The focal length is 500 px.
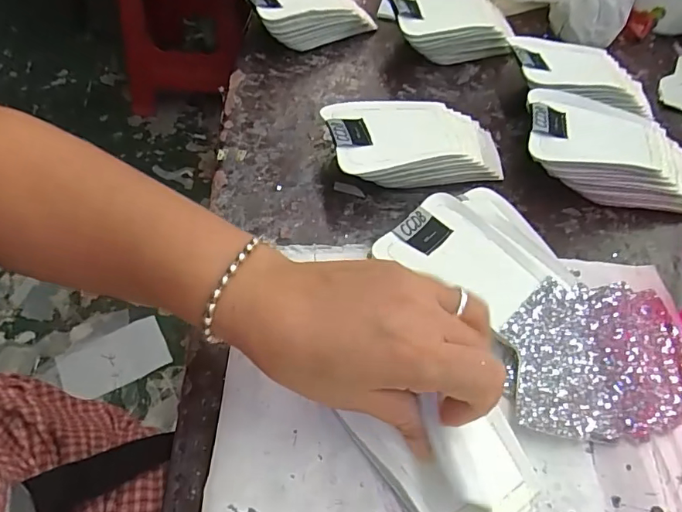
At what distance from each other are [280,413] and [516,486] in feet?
0.444

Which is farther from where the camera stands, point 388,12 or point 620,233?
point 388,12

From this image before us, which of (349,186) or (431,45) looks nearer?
(349,186)

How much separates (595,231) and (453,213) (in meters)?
0.144

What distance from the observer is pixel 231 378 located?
30.8 cm

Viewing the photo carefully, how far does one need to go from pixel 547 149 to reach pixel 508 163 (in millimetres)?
57

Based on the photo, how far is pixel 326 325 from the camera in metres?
0.226

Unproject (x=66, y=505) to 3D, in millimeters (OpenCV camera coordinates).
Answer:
(-195, 177, 357)

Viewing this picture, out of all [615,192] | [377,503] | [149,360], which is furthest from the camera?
[149,360]

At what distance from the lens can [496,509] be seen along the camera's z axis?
26.0 centimetres

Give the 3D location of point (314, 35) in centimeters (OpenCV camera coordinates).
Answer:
(-2.8, -23.4, 52.4)

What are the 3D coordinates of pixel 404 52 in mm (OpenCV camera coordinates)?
(70, -224, 543)

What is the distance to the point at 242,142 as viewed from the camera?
450 millimetres

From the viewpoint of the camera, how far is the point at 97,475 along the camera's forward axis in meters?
0.378

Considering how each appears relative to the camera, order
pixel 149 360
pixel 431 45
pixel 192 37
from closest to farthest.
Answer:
1. pixel 431 45
2. pixel 149 360
3. pixel 192 37

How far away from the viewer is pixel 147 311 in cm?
110.1

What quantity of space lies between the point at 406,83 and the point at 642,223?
261mm

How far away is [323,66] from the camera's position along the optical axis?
52.9 centimetres

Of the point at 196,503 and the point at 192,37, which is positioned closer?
the point at 196,503

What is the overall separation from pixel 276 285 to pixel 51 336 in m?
1.033

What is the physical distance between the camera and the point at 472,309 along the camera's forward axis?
25.1cm

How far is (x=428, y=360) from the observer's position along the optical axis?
217mm

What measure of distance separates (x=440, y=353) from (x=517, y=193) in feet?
0.877
